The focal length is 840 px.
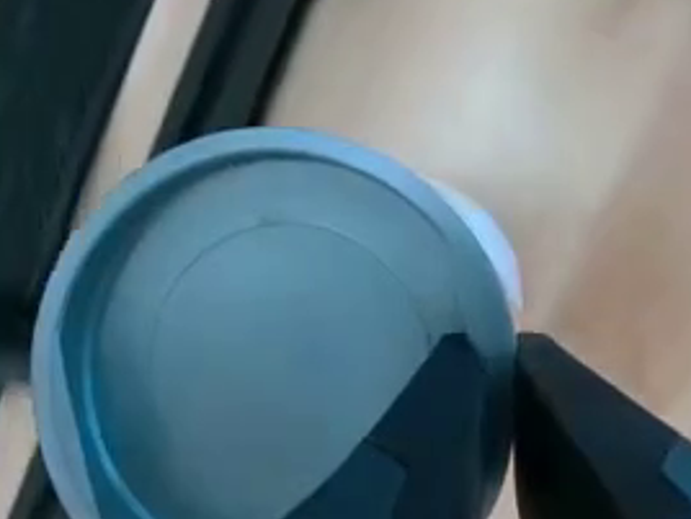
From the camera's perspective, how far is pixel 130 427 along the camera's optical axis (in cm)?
12.0

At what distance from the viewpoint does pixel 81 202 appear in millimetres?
237

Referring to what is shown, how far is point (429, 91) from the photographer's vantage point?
0.737 feet

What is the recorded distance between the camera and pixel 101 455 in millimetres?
120

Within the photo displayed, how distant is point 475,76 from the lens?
22.1 cm

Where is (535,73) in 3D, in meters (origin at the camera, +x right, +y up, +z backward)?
(0.050, 0.049, -0.216)

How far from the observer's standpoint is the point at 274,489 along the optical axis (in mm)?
114

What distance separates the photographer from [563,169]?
0.708 feet

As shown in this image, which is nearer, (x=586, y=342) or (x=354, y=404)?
(x=354, y=404)

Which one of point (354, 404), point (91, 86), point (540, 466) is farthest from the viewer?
point (91, 86)

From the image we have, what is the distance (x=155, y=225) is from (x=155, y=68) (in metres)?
0.121

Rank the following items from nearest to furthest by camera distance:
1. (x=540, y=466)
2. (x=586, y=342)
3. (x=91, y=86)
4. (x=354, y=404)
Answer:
(x=540, y=466) → (x=354, y=404) → (x=586, y=342) → (x=91, y=86)

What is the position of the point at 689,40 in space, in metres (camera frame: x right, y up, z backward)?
(0.088, 0.056, -0.204)

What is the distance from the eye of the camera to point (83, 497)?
0.373 ft

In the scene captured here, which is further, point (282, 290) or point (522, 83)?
point (522, 83)

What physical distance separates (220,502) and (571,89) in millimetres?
146

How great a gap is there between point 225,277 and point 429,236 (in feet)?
0.094

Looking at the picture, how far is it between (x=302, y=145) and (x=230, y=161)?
0.011 metres

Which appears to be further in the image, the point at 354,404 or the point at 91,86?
the point at 91,86

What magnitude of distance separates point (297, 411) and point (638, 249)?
12.7 cm

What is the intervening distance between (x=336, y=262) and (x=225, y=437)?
2.8cm

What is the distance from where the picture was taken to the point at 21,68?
0.242 m

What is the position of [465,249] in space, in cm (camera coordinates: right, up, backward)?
(1.5, 0.1, -10.3)
